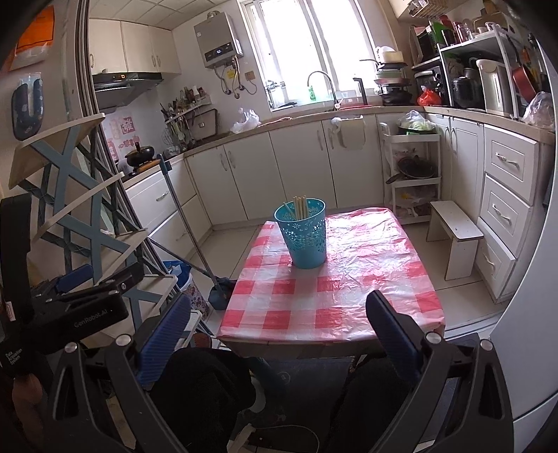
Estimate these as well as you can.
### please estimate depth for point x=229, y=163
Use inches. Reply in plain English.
The range from the camera to point x=229, y=163 is 62.2 in.

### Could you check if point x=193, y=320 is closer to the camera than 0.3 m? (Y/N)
N.

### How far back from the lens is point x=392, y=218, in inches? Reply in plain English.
The distance from the camera to point x=392, y=218 is 26.2 in.

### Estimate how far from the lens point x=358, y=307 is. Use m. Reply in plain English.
Point x=358, y=307 lies at roughly 0.416 m from the camera.

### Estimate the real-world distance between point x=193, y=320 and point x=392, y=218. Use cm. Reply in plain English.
The distance from point x=193, y=320 to point x=392, y=218 is 74.5 cm.

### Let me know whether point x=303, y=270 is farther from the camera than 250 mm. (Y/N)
Y.

